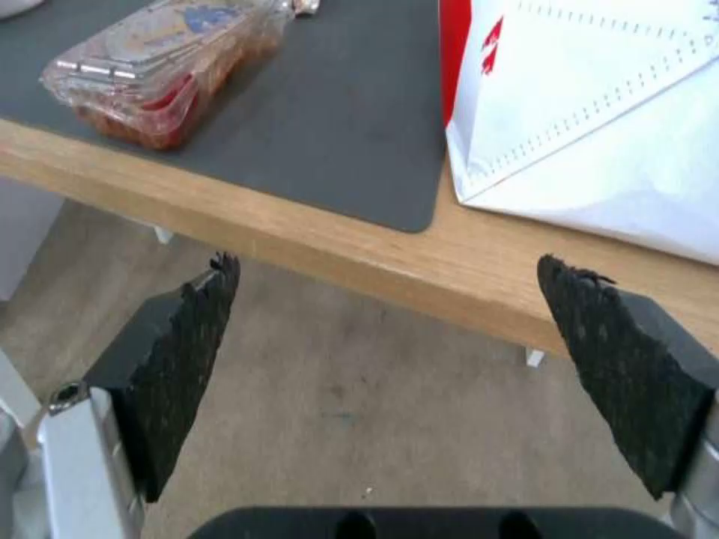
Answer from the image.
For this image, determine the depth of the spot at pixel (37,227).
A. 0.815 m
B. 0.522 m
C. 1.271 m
C.
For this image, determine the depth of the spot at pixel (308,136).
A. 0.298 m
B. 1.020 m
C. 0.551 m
A.
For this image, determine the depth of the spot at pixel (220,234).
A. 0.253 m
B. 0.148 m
A.
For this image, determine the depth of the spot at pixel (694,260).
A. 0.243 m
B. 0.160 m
A.
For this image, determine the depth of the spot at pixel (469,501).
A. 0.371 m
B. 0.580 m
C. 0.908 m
C.
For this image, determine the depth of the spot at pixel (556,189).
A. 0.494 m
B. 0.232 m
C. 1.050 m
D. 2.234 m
B.
